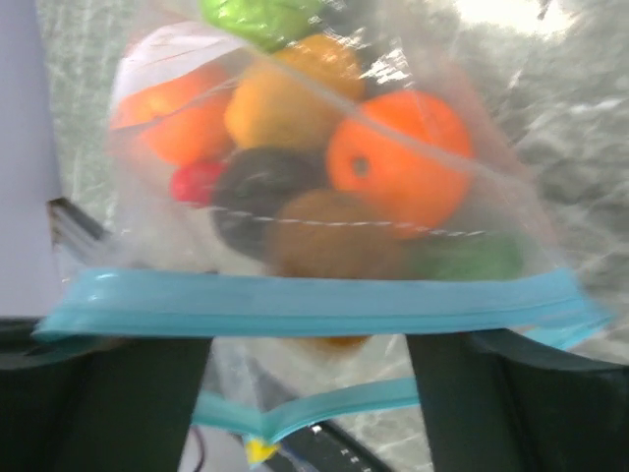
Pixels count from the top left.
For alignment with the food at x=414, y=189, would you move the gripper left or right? right
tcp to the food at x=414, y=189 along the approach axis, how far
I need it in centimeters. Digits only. 5.3
